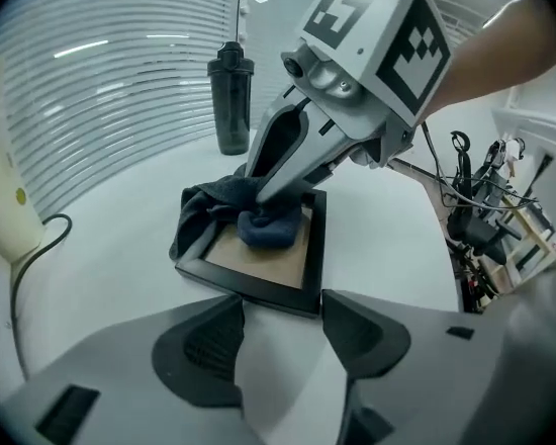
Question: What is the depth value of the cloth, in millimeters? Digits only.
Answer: 133

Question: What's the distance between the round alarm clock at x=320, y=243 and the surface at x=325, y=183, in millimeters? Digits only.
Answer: not in this picture

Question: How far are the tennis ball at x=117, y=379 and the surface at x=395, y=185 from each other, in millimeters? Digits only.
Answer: can't see any tennis ball

